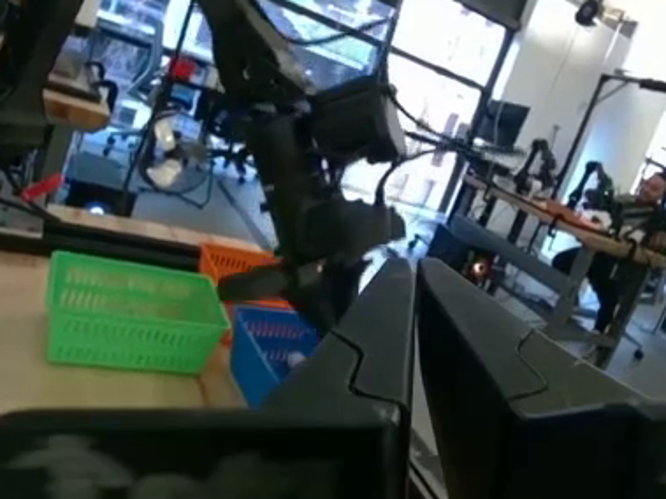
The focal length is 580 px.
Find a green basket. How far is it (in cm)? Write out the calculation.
Position in the image: (139, 327)
Edges: (48, 306), (226, 321)
Apparent span = √((226 - 48)² + (321 - 306)²) = 179 px
Real span ≈ 14.9 cm
Distance = focal length · real span / apparent span = 580 · 14.9 / 179 = 48.3 cm
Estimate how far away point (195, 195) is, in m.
3.946
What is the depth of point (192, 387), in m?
0.502
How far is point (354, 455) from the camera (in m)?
0.035
